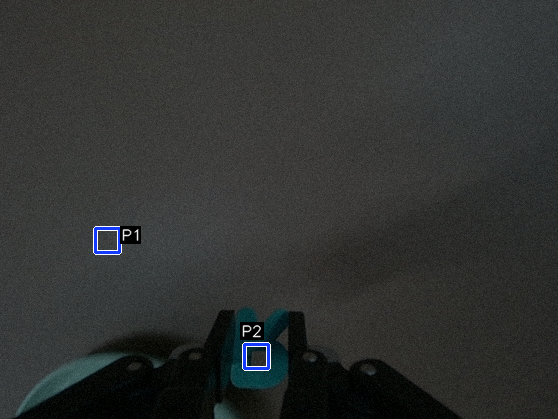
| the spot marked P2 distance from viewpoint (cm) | 15.5 |
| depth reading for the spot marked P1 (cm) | 25.0 |
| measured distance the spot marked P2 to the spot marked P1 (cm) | 15.8 |
